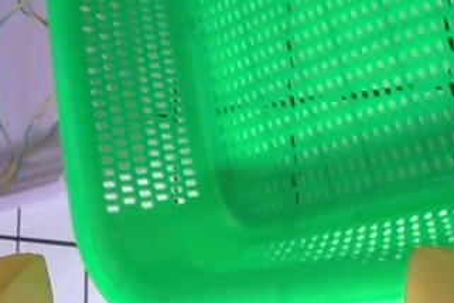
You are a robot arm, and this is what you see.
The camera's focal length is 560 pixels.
the green basket near <55, 12> side-to-side offset from the fingertips: left by 10.5 cm
remaining stroke from the fingertips to the green basket near <55, 12>: 27.0 cm
